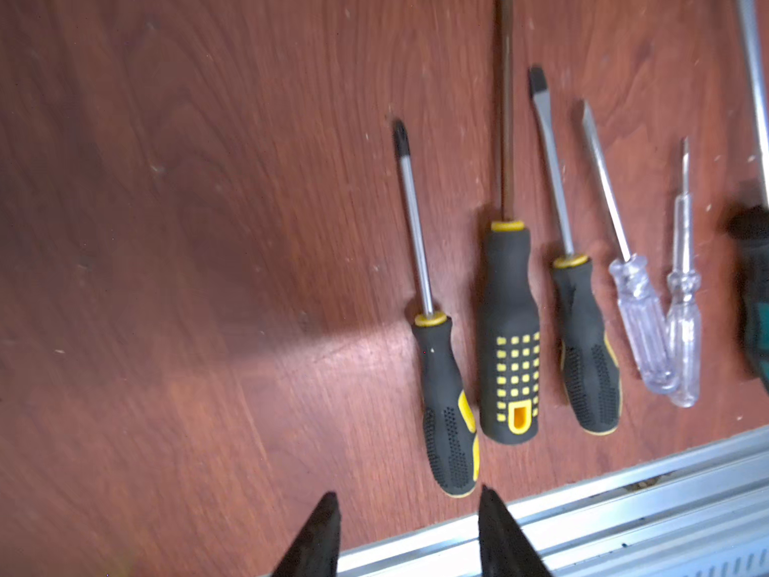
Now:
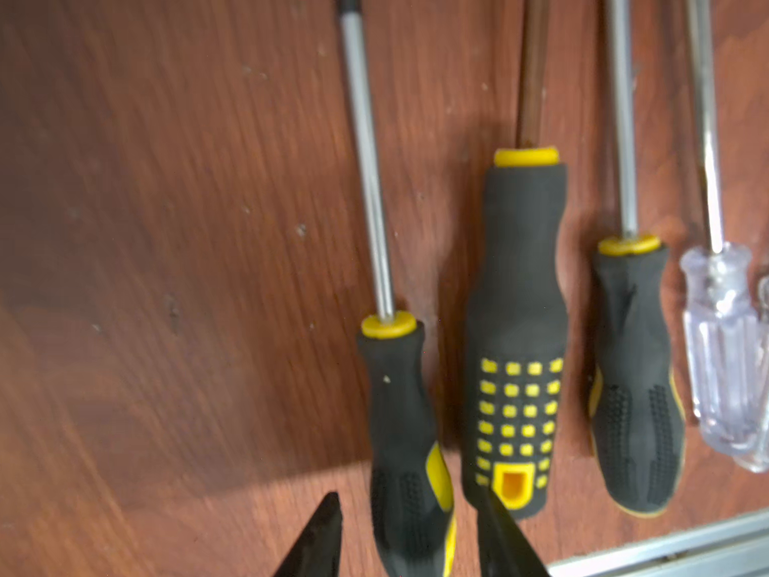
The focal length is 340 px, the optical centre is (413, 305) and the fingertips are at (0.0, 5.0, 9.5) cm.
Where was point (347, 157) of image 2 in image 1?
[402, 226]
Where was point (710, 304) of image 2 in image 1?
[630, 293]
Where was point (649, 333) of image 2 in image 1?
[587, 312]
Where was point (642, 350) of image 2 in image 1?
[584, 324]
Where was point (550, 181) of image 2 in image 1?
[522, 237]
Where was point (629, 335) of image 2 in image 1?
[575, 315]
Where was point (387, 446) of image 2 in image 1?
[434, 392]
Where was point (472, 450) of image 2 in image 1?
[494, 397]
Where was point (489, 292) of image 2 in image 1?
[491, 296]
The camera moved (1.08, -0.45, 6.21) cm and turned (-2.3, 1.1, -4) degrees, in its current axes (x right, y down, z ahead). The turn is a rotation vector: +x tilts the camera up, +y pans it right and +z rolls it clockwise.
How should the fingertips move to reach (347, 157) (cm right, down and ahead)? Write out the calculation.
Match in image 1: (402, 226)
Lens distortion: small
Without the rotation = (402, 226) rotated by (2.3, -1.1, 4) degrees = (401, 211)
Shift in x = 401 − 347 = 54 px
Pixels from centre = 401 − 413 = -12 px
Depth = (focal length × move right − pixels from centre × move ahead) / shift = (340 × 1.08 − (-12) × 6.21) / 54 = (367.2 − (-74.52)) / 54 = 441.72 / 54 = 8.2 cm
Right of the camera ≈ -1.6 cm
Down from the camera ≈ -3.3 cm
Offset = (right, down, depth) − fingertips = (-1.6, -3.3, 8.2) − (0.0, 5.0, 9.5) = (-1.6, -8.3, -1.3) cm
Would closing now pinch that exact spot? no
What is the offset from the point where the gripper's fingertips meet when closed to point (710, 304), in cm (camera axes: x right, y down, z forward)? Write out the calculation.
Match in image 1: (630, 293)
Lens distortion: small
Without the rotation = (630, 293) rotated by (2.3, -1.1, 4) degrees = (622, 294)
Shift in x = 622 − 710 = -88 px
Pixels from centre = 622 − 413 = 209 px
Depth = (focal length × move right − pixels from centre × move ahead) / shift = (340 × 1.08 − 209 × 6.21) / (-88) = (367.2 − 1297.89) / (-88) = -930.69 / (-88) = 10.6 cm
Right of the camera = (x − centre x) × depth / focal length = (710 − 413) × 10.6 / 340 = 9.3 cm
Down from the camera = (y − centre y) × depth / focal length = (304 − 305) × 10.6 / 340 = 0.0 cm
Offset = (right, down, depth) − fingertips = (9.3, 0.0, 10.6) − (0.0, 5.0, 9.5) = (9.3, -5.0, 1.1) cm
Would closing now pinch that exact spot? no
